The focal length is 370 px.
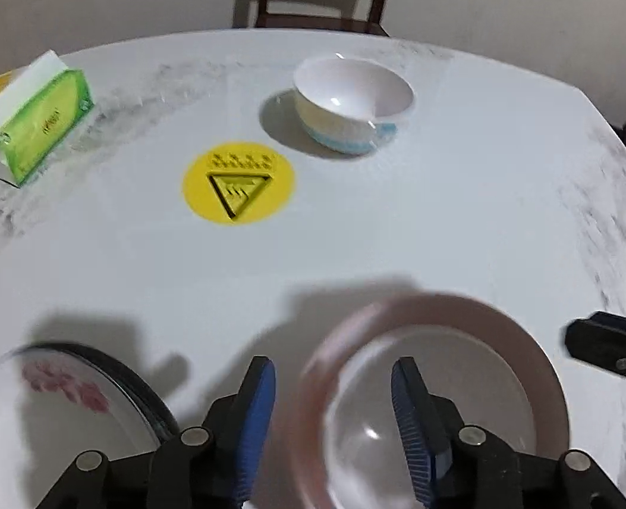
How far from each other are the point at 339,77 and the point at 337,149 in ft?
0.293

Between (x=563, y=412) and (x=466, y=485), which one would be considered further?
(x=563, y=412)

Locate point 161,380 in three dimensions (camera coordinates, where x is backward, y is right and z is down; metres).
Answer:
(-0.216, -0.100, 0.081)

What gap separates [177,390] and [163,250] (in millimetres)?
108

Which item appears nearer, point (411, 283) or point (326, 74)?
point (411, 283)

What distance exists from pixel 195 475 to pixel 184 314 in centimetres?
18.8

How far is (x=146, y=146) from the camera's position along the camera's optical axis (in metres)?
0.322

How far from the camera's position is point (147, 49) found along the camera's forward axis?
1.404 feet

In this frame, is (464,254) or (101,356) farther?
(464,254)

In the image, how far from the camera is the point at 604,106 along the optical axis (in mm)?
1363

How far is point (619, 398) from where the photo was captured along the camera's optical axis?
235mm

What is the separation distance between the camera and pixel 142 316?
0.777 feet

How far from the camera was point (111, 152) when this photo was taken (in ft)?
1.035

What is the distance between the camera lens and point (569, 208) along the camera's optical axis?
35.5 centimetres

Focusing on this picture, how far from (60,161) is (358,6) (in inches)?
39.62

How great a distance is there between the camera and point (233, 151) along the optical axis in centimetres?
32.8

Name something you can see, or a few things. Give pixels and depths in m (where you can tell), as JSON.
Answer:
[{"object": "green tissue box", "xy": [32, 125]}, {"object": "white marble table", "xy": [395, 238], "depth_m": 0.296}, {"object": "yellow warning sticker", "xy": [239, 186], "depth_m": 0.307}, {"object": "pink-rimmed plate", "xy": [532, 375], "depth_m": 0.163}]

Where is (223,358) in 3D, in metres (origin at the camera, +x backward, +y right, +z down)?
(-0.230, -0.059, 0.068)
